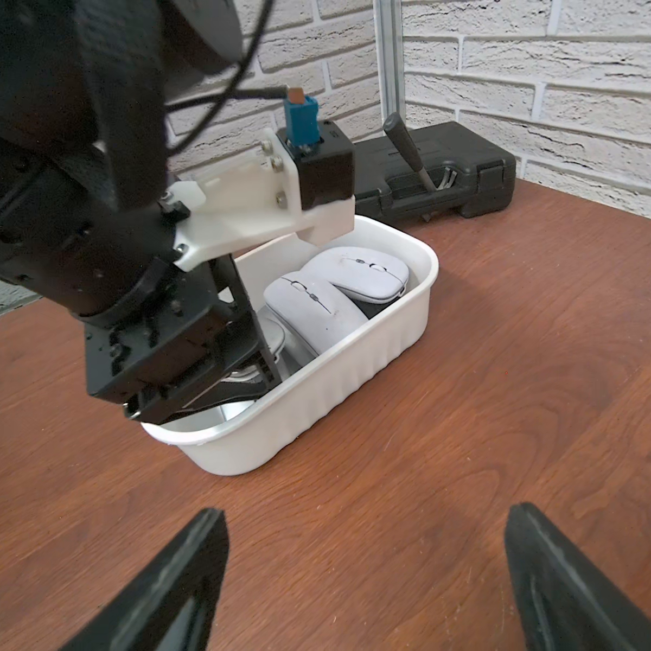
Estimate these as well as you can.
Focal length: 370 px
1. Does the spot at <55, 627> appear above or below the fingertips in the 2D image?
In the 2D image, the spot at <55, 627> is below the fingertips.
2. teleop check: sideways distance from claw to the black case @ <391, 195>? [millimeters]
25 millimeters right.
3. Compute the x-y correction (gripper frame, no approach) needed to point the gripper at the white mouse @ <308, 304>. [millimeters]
Move the gripper 52 millimeters left and 36 millimeters down.
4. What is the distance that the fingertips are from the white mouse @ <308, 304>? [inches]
Looks like 8.7 inches.
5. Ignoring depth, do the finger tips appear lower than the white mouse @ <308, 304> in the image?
Yes.
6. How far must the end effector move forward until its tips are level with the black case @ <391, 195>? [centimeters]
About 40.1 centimeters along the axis.
